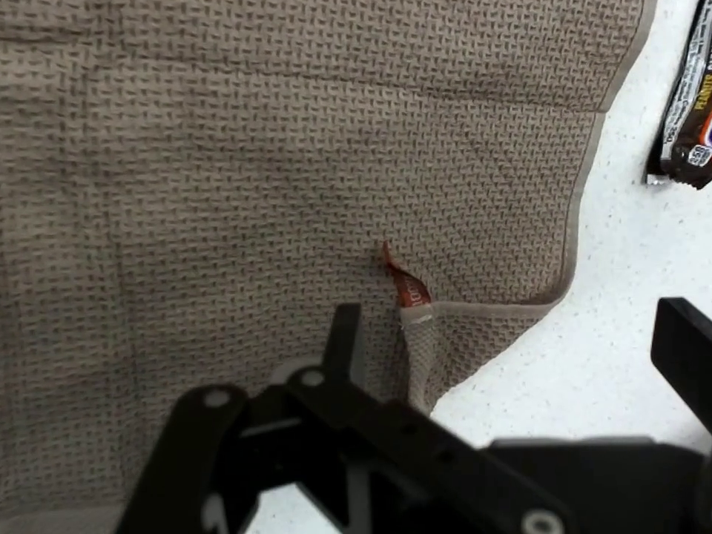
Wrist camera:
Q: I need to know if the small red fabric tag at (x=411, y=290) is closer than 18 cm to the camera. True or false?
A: false
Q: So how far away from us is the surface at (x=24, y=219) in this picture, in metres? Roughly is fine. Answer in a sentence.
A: The surface at (x=24, y=219) appears at a camera distance of 0.20 m.
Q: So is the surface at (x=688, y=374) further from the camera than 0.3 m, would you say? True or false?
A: false
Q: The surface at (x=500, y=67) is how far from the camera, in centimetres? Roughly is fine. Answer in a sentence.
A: The estimated depth of the surface at (x=500, y=67) from the camera is 24 cm.
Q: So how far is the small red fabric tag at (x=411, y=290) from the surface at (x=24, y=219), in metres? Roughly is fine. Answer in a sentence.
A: The estimated distance from the surface at (x=24, y=219) to the small red fabric tag at (x=411, y=290) is 0.16 m.
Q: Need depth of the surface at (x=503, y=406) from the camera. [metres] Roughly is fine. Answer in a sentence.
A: From where the picture was taken, the surface at (x=503, y=406) is about 0.33 m away.
